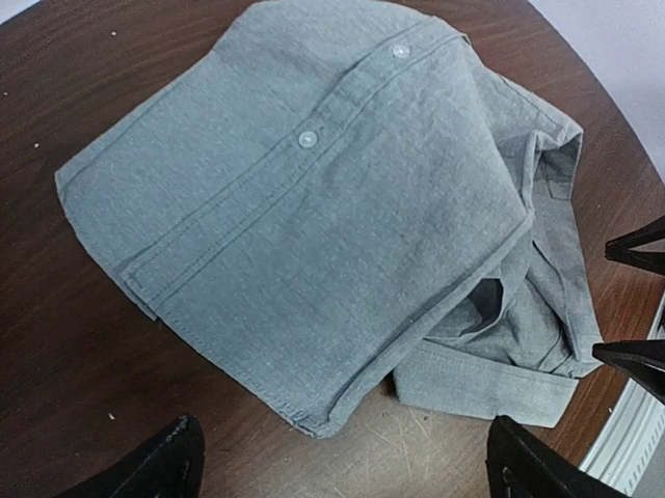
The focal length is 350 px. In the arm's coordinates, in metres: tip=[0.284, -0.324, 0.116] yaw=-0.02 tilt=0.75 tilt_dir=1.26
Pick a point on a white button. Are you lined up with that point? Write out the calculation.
White button: pixel (308, 139)
Going straight down, the gripper lands at: (297, 399)
Error right in the picture ≈ -0.003 m
Error up in the picture ≈ 0.160 m
Picture right, in the arm's axes = (cos(yaw), sin(yaw)) = (cos(-0.02), sin(-0.02)) = (1.000, -0.020)
Picture up, in the arm's axes = (-sin(yaw), cos(yaw)) = (0.020, 1.000)
Move = error right * picture right + error up * picture up = -0.003 * (1.000, -0.020) + 0.160 * (0.020, 1.000) = (0.000, 0.160) m
Target = tip + move = (0.284, -0.324) + (0.000, 0.160) = (0.284, -0.164) m
Distance to move = sqrt(0.000^2 + 0.160^2) = 0.160 m
Lined up (within 0.02 m)? 0.160 >= 0.02, so no
